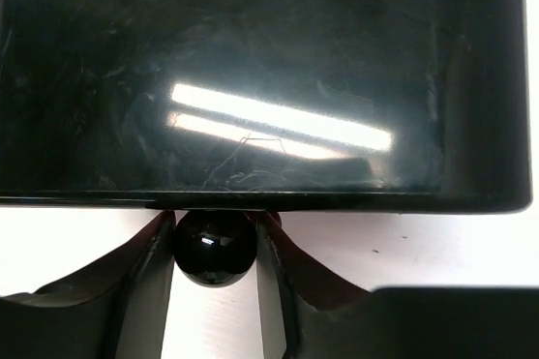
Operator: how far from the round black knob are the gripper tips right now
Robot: approximately 16 millimeters
